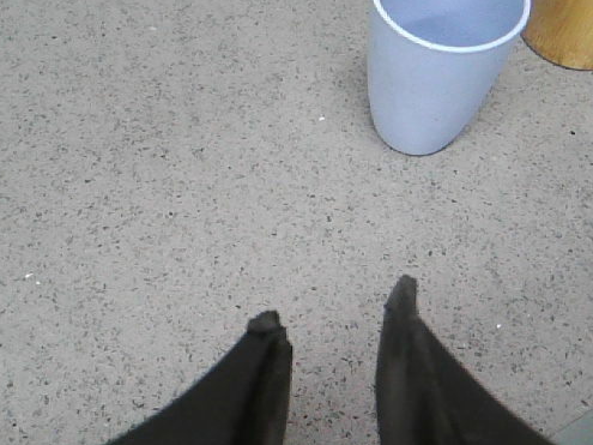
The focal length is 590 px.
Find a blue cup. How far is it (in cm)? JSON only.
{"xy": [447, 19], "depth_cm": 33.9}
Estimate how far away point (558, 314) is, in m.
0.33
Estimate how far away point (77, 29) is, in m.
0.40
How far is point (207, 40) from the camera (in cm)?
40.6
